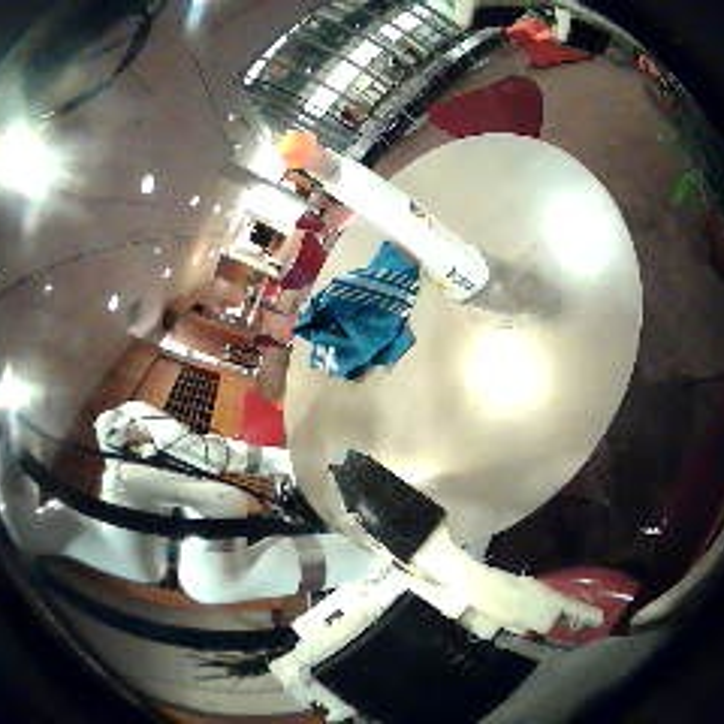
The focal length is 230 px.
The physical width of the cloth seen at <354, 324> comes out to 17.1 centimeters.
